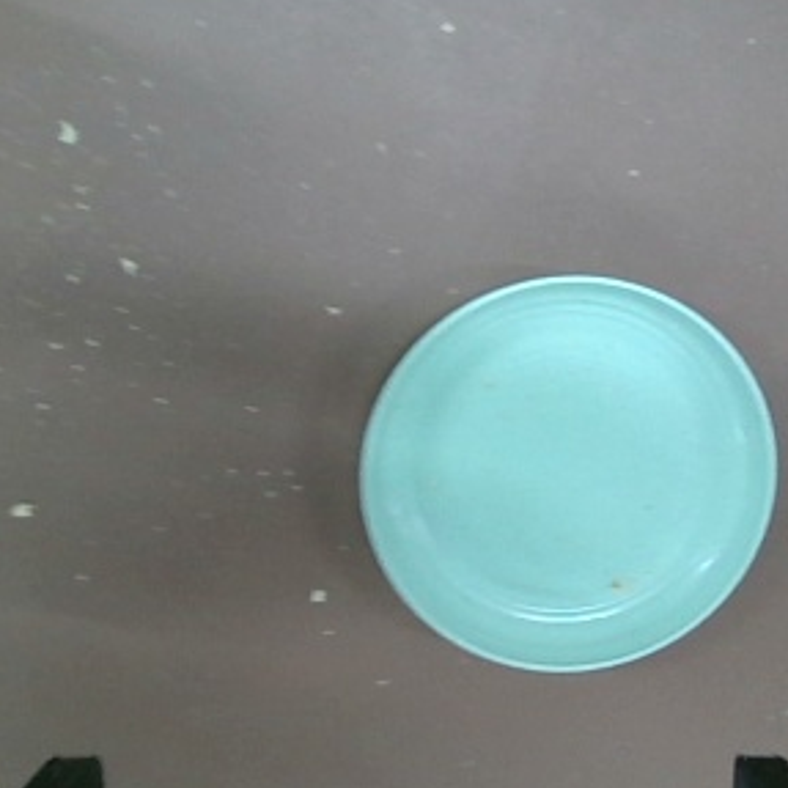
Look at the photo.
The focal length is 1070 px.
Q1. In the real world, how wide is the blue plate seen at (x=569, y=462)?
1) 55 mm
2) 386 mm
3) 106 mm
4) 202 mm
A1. 4

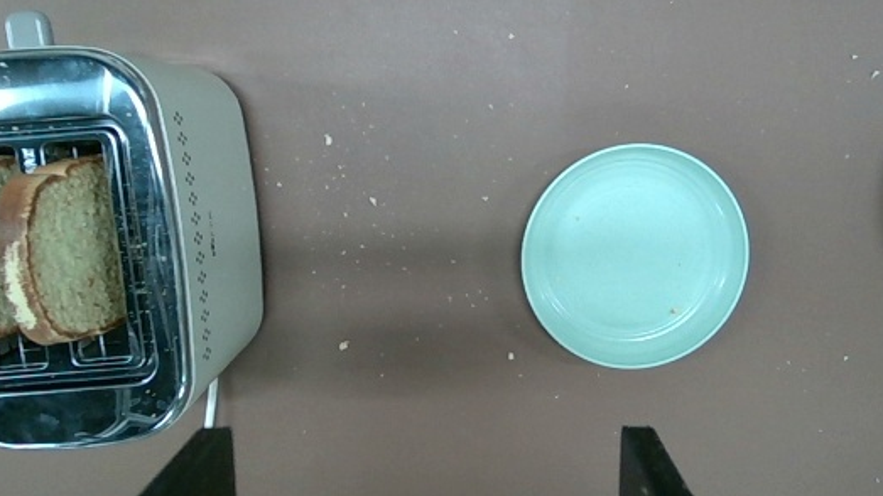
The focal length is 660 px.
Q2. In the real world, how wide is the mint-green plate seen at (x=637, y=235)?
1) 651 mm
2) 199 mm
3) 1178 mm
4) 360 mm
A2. 2

